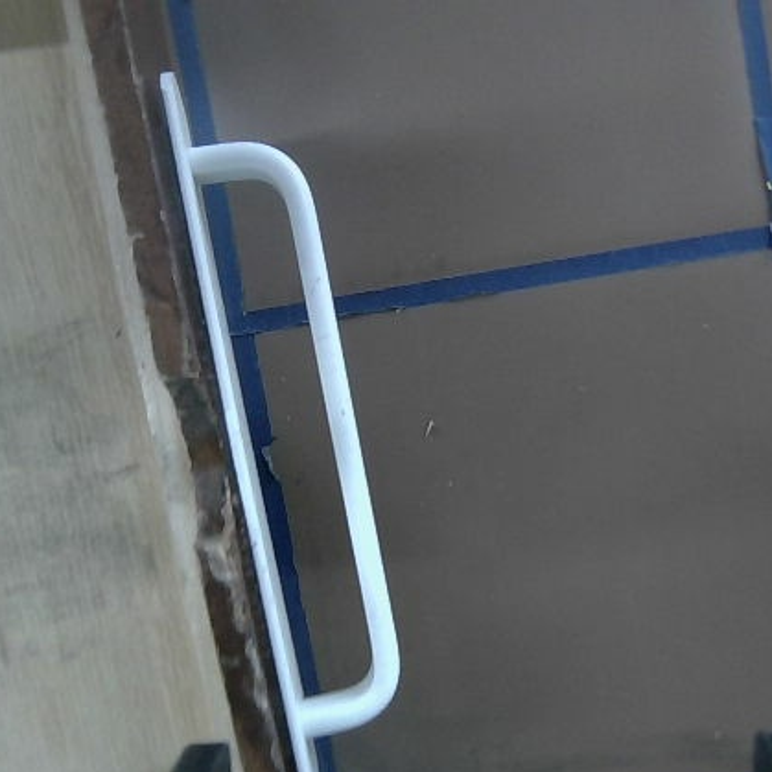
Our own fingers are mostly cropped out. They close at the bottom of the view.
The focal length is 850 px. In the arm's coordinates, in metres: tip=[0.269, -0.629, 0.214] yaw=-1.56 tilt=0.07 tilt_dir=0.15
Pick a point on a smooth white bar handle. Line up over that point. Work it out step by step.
Smooth white bar handle: at (336, 710)
Going straight down, the gripper lands at: (458, 561)
Offset right in the picture ≈ -0.039 m
Offset up in the picture ≈ -0.021 m
Picture right, in the arm's axes = (cos(yaw), sin(yaw)) = (cos(-1.56), sin(-1.56)) = (0.011, -1.000)
Picture up, in the arm's axes = (-sin(yaw), cos(yaw)) = (1.000, 0.011)
Move = offset right × picture right + offset up × picture up = -0.039 × (0.011, -1.000) + (-0.021) × (1.000, 0.011) = (-0.021, 0.039) m
New position = tip + move = (0.269, -0.629) + (-0.021, 0.039) = (0.248, -0.590) m
Distance to move = √((-0.021)² + 0.039²) = 0.044 m
Lined up already (within 0.02 m)? 0.044 ≥ 0.02, so no
